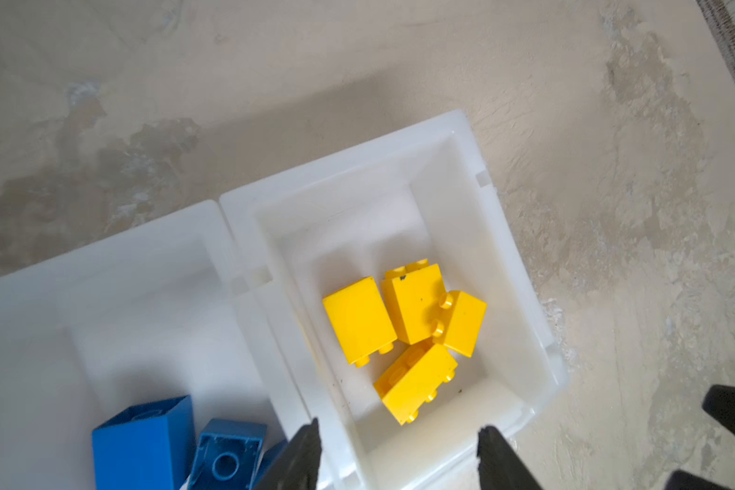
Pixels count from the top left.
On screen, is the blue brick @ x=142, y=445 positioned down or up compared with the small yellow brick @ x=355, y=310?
down
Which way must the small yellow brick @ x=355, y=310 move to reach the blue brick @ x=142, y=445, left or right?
left
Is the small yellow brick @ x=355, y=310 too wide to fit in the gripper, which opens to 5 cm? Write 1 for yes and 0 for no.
0
